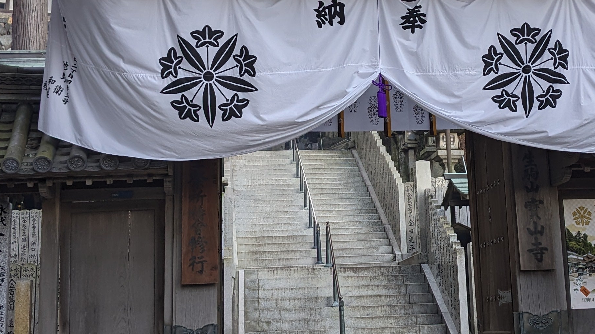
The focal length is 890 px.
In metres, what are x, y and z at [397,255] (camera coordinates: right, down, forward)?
(2.09, 1.84, 18.71)

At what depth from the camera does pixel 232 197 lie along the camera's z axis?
2121cm

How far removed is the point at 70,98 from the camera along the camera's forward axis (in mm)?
9938

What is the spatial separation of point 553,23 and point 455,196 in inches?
254

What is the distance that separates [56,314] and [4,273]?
0.77 m

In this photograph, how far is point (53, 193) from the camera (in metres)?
11.1

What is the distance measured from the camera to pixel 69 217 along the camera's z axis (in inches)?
445

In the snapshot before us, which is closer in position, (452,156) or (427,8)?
(427,8)

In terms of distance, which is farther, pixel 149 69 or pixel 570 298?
pixel 570 298

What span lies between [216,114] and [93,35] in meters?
1.61

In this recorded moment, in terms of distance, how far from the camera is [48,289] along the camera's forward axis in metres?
10.9

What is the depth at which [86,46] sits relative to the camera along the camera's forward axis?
9894 millimetres

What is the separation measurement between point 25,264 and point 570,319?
6.95m

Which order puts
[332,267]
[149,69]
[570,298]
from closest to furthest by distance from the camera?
1. [149,69]
2. [570,298]
3. [332,267]

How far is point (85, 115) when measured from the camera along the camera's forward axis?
390 inches

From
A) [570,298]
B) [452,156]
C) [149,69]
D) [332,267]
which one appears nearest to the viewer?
[149,69]

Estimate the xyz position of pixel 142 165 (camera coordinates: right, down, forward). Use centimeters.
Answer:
(-170, -3, 1012)

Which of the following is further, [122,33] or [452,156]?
[452,156]

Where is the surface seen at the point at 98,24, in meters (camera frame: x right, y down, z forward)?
(-2.15, -1.56, 9.82)

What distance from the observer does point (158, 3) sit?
9.86m

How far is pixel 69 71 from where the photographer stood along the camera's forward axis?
998 cm

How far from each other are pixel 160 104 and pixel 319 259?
9.07 m

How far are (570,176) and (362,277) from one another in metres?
6.07
